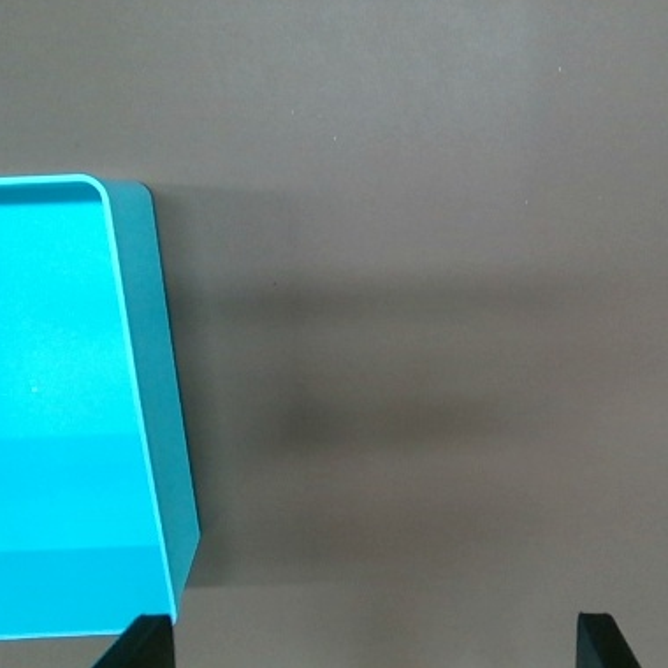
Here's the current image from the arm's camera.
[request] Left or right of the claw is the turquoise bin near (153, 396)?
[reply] left
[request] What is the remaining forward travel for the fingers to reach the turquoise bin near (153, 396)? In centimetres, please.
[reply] 31.4
